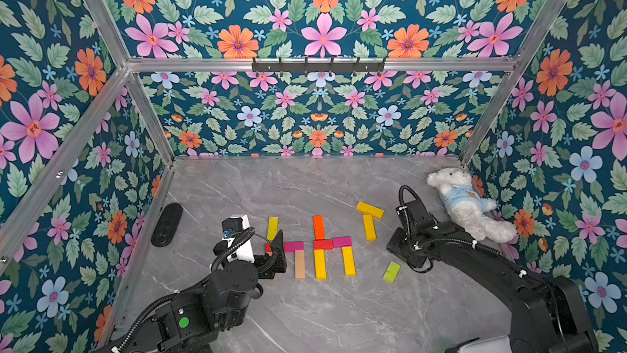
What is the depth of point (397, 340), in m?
0.812
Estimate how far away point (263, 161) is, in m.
1.222
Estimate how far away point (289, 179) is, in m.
1.158
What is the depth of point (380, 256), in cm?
96.5
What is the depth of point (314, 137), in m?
1.193
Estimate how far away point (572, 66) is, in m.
0.781
